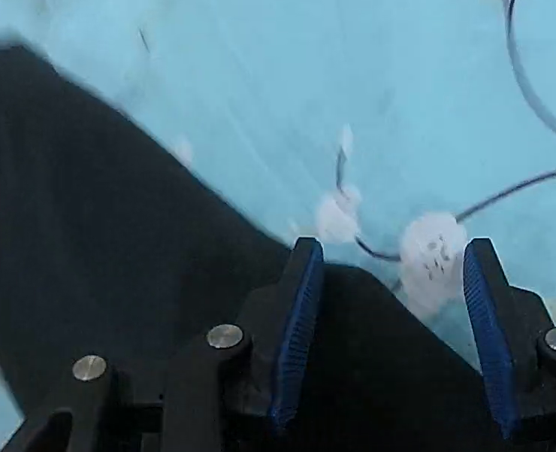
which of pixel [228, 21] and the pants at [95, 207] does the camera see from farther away pixel [228, 21]
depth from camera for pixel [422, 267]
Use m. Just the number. 0.125
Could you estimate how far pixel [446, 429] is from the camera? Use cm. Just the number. 10.4
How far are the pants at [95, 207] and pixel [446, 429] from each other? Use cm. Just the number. 13.4
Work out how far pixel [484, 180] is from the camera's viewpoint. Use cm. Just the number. 12.2
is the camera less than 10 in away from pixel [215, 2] Yes.
